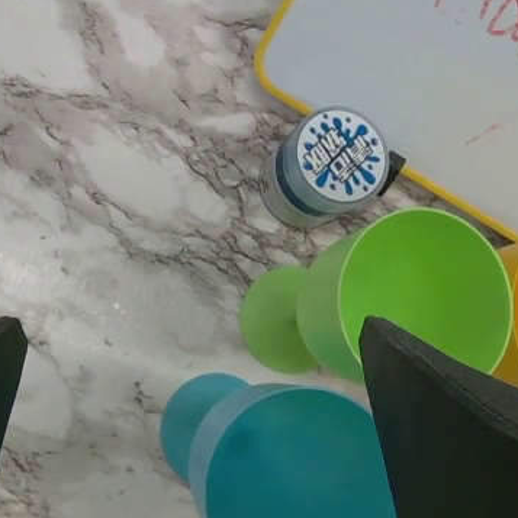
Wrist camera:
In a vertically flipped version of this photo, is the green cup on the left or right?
Right.
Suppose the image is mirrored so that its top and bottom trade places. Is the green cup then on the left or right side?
Right.
